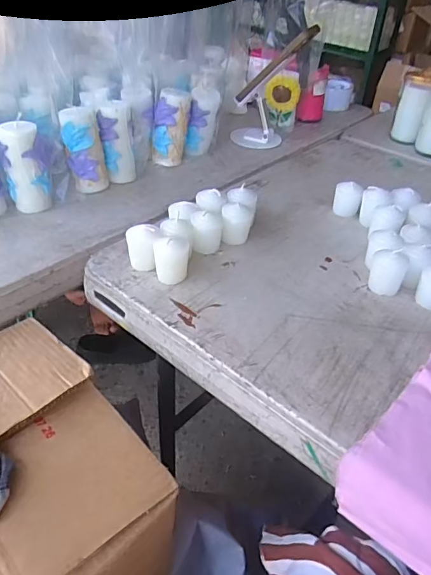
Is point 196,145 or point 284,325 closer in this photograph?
point 284,325

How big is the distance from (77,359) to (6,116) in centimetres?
38.1

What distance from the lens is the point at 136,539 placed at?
0.361 m

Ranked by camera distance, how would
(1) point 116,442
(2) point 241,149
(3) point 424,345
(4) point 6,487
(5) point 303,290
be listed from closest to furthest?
(4) point 6,487 < (1) point 116,442 < (3) point 424,345 < (5) point 303,290 < (2) point 241,149

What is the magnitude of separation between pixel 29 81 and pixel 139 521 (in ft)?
2.115

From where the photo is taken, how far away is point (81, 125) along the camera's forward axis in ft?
2.033

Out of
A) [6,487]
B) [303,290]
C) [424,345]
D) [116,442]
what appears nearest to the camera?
[6,487]

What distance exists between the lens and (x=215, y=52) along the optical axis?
0.901 m

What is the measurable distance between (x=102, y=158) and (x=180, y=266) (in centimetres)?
25.2

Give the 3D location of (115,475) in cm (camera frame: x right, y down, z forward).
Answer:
(-8.3, 15.5, 38.0)

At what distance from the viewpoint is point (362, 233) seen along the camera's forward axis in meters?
0.613

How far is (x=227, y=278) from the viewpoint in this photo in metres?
0.518

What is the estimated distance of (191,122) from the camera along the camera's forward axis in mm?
747

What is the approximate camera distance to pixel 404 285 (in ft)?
1.682

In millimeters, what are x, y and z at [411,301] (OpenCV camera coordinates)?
(214, 16, 503)

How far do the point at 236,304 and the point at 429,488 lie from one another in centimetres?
24.0

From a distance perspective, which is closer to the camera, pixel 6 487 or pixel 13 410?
pixel 6 487

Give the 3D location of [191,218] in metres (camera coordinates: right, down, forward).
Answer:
(-0.028, -0.081, 0.541)

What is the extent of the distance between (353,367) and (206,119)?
1.621ft

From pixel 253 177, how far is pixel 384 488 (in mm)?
528

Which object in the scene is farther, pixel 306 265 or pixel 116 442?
pixel 306 265

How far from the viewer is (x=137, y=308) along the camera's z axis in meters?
0.485

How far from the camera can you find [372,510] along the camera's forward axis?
1.136 ft
